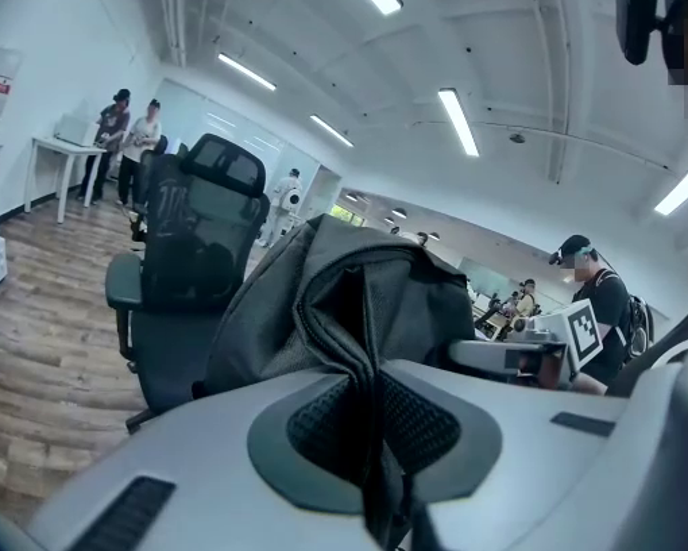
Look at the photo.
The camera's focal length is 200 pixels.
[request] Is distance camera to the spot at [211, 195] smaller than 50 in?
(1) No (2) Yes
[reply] 2
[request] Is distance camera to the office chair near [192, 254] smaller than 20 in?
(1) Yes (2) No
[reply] 2
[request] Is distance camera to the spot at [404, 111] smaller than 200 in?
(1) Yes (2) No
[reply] 1
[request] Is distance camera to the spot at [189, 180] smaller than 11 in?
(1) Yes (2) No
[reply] 2
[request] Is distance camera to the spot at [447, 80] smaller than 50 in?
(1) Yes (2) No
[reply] 2
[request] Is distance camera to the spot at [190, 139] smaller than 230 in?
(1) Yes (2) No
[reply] 1
